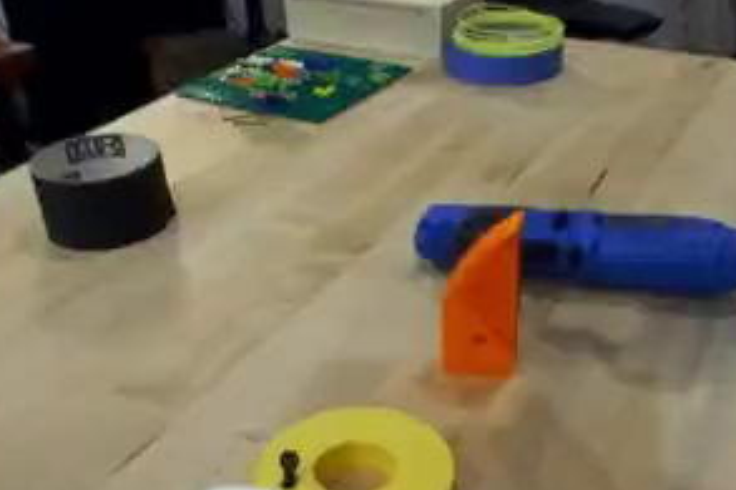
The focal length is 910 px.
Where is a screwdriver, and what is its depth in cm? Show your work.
Location: (661, 255)
Edge pixels: (605, 288), (609, 215)
Apparent size = √((609 − 605)² + (288 − 215)²) = 73 px
Actual size ≈ 4.3 cm
Depth = focal length × actual size ÷ apparent size = 910 × 4.3 ÷ 73 = 53.6 cm
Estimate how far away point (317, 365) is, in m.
0.50
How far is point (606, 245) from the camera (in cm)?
53.9
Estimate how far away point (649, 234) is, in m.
0.54
